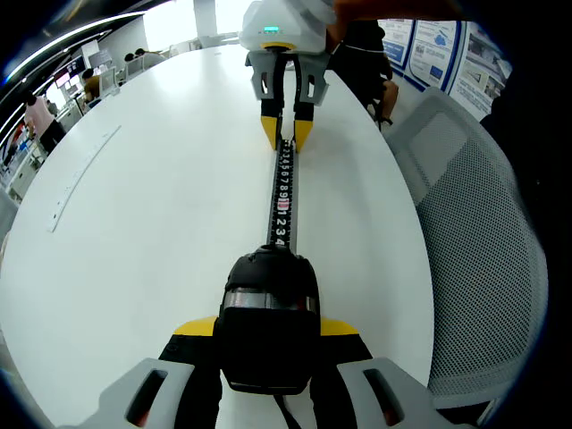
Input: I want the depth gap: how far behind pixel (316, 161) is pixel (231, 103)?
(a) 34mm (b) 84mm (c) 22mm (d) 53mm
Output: b
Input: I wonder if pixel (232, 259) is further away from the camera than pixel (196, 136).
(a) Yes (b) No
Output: b
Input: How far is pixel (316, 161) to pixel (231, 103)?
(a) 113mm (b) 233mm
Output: b
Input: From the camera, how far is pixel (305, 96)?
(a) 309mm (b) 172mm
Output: b
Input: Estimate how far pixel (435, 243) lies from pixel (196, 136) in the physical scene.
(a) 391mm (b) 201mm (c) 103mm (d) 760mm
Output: a
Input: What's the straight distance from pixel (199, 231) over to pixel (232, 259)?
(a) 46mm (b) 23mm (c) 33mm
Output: a
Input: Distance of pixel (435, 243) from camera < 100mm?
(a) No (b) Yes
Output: a
